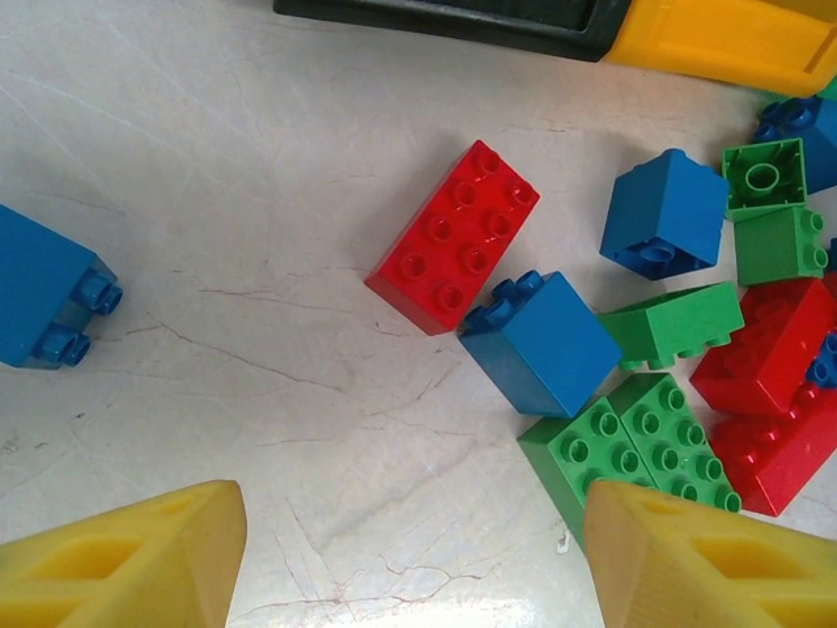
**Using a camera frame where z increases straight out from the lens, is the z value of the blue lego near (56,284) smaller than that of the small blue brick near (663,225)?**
yes

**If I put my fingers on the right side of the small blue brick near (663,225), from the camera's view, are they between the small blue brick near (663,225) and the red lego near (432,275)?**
no

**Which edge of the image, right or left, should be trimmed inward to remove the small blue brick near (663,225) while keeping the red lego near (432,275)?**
right

